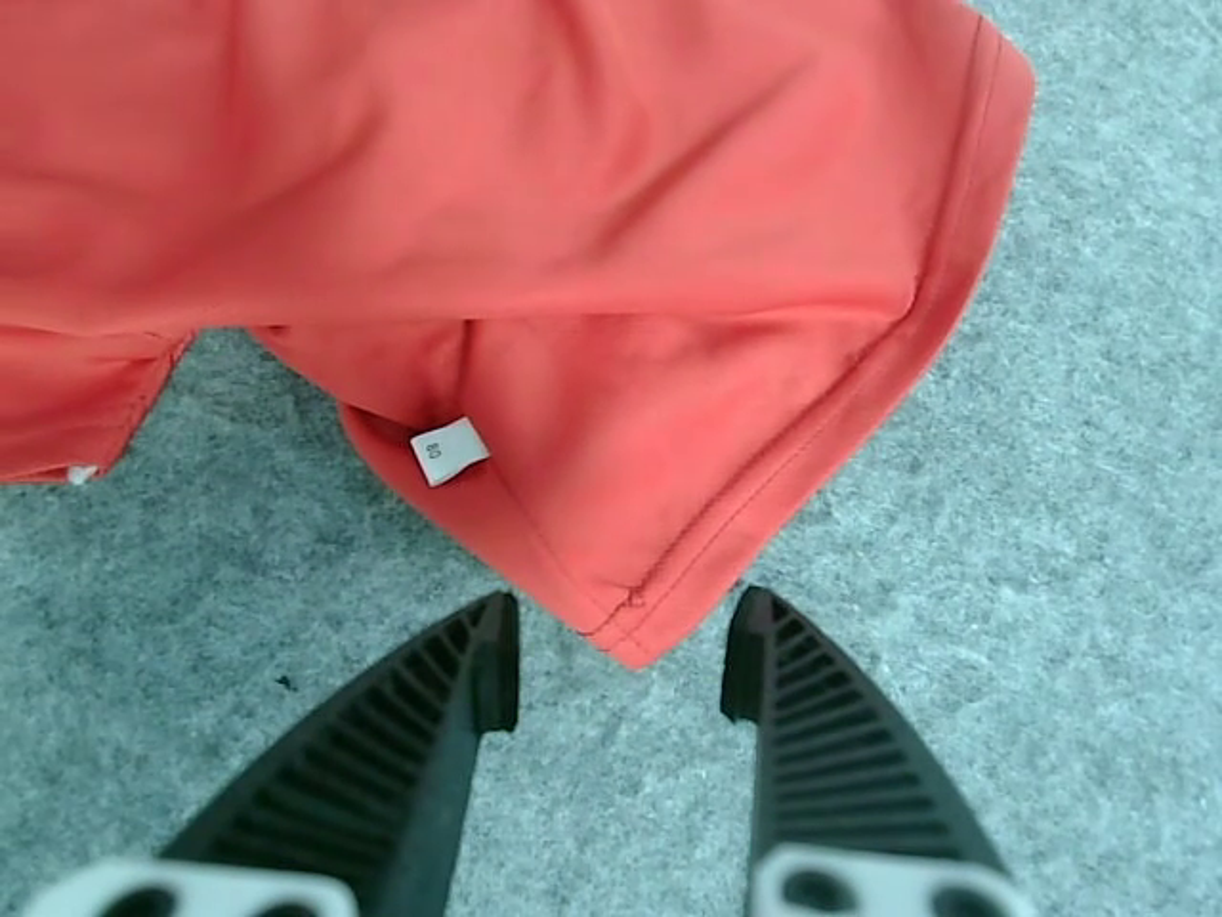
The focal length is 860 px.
Query: Find the true width of the small white tag. Use inches.
Result: 0.6 inches
Query: Give me the range from the camera to the small white tag. Use inches.
Result: 7.6 inches
